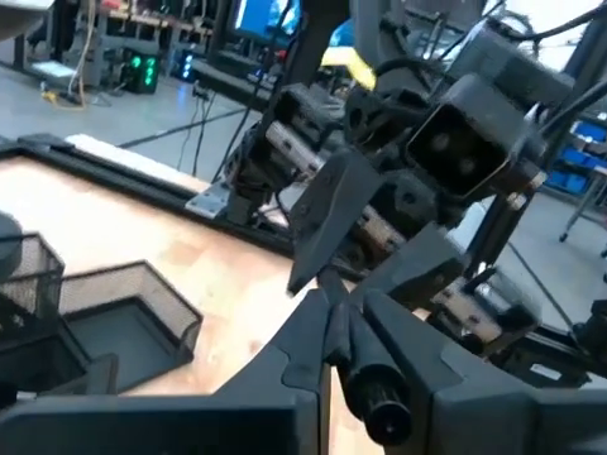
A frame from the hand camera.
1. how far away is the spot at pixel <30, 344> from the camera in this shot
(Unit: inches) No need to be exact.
Looks like 12 inches.
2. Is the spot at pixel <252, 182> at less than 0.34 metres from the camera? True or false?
false
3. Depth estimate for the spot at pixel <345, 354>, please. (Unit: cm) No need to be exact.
It's about 7 centimetres away.
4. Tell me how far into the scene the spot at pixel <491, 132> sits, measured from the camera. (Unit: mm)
Close to 197 millimetres.
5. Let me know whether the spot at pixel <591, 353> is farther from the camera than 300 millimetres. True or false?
true
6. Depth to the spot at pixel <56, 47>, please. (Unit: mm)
About 3976 millimetres from the camera.
